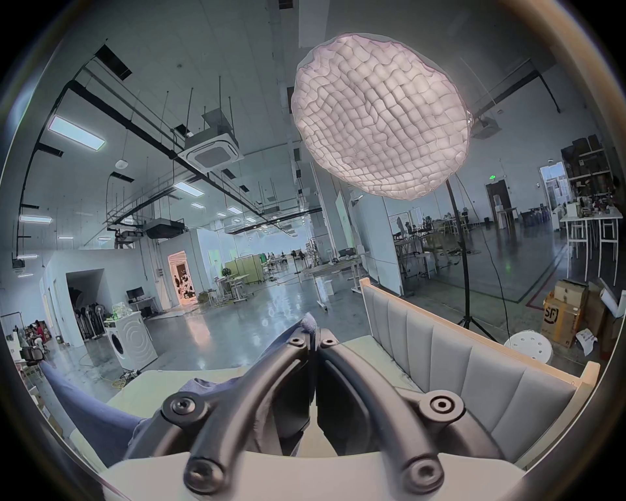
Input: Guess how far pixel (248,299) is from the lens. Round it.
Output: About 220 in from the camera.
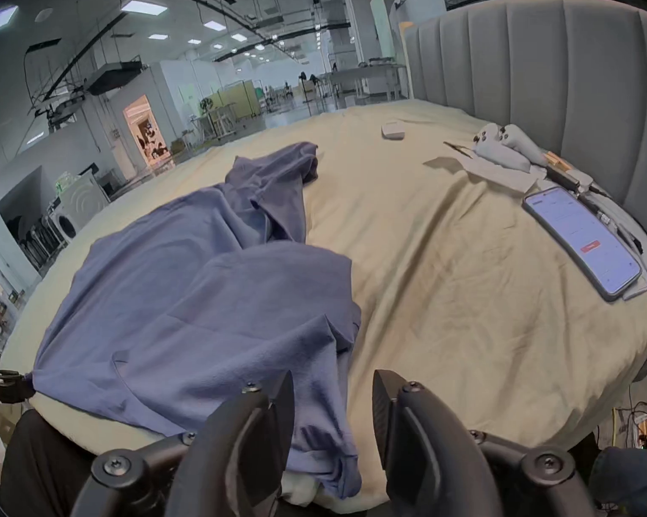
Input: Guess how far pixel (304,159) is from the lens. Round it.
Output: About 14 in from the camera.
